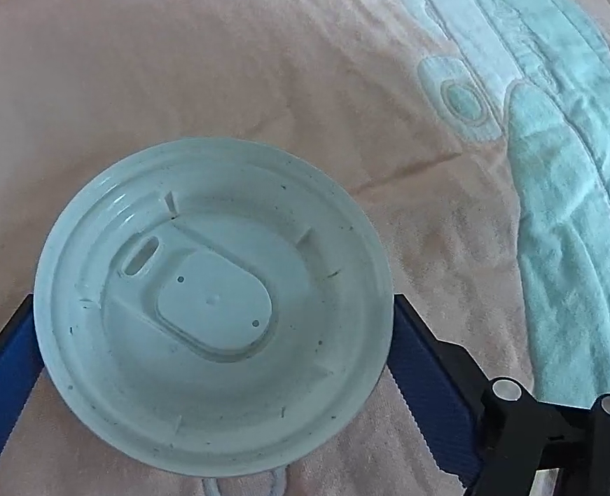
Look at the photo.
distance from camera to the spot at pixel <309, 41>: 18.4 cm
the spot at pixel <353, 394> depth (from camera): 10.5 cm
nearer to lens (the spot at pixel <90, 428> / the spot at pixel <186, 79>): the spot at pixel <90, 428>
depth order the spot at pixel <445, 403> vs the spot at pixel <358, 277> - farther: the spot at pixel <358, 277>
distance camera to the spot at pixel <12, 467>: 9.4 cm
